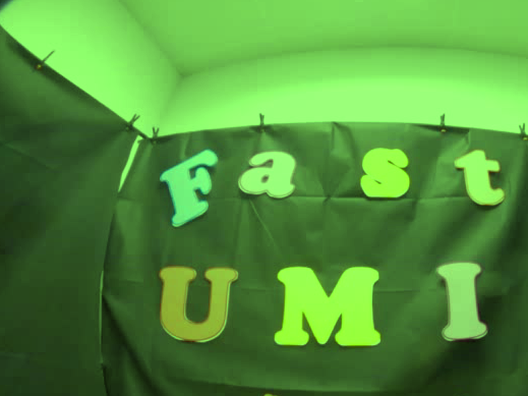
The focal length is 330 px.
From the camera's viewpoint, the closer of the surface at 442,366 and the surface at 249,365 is the surface at 442,366.
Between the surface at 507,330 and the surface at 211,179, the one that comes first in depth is the surface at 507,330.
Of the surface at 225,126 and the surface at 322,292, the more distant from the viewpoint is the surface at 225,126.
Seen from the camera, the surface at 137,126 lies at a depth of 179.5 cm.
